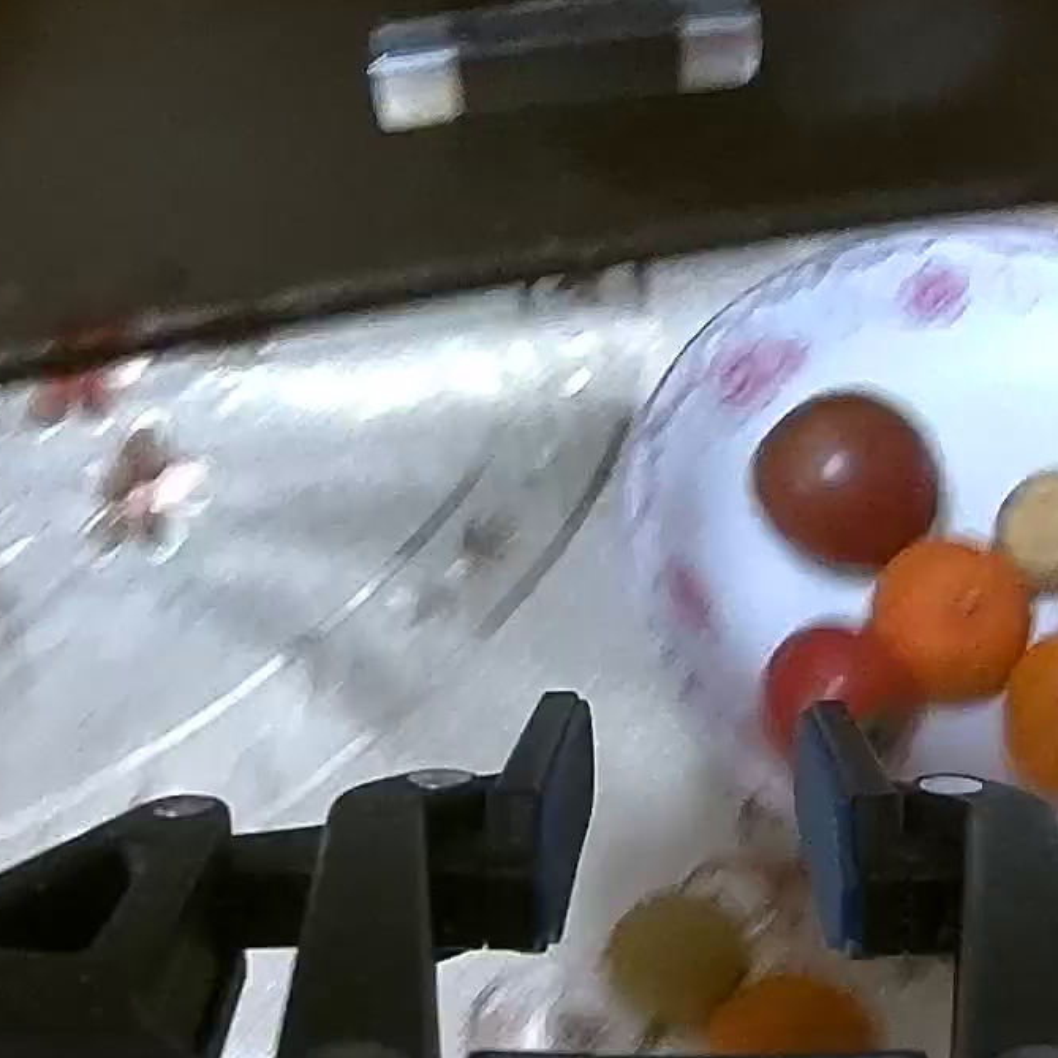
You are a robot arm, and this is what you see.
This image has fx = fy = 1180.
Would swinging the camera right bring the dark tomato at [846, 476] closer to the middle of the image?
Yes
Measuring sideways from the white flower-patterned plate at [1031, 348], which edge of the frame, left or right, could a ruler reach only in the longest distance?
Left
